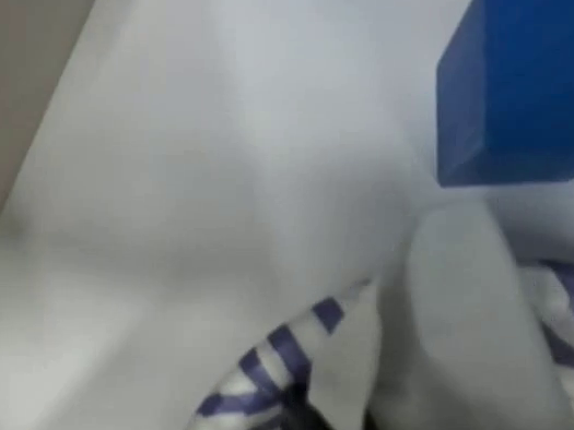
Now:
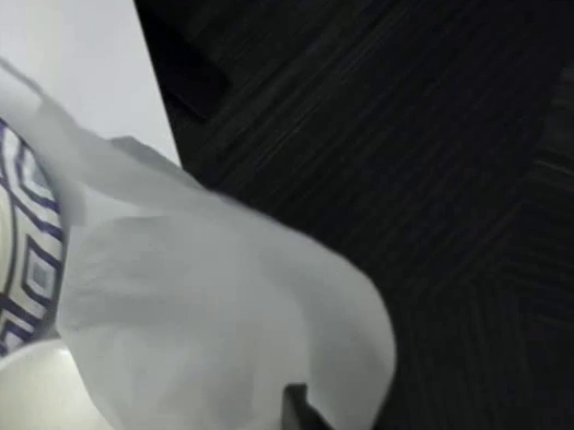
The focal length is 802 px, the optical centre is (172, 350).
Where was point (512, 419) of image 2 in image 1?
out of view
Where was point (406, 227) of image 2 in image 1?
out of view
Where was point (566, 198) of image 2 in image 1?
out of view
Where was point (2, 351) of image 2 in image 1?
out of view
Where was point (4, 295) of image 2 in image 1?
out of view
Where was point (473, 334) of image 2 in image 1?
out of view
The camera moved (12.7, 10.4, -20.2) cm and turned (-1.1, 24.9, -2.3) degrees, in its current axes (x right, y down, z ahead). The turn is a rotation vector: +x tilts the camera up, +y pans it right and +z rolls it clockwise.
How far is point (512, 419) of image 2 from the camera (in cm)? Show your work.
Same point in image 1: out of view, so can't triangulate
Estimated depth ~ 143.6 cm
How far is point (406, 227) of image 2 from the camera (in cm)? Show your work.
Same point in image 1: out of view, so can't triangulate
Estimated depth ~ 135.0 cm
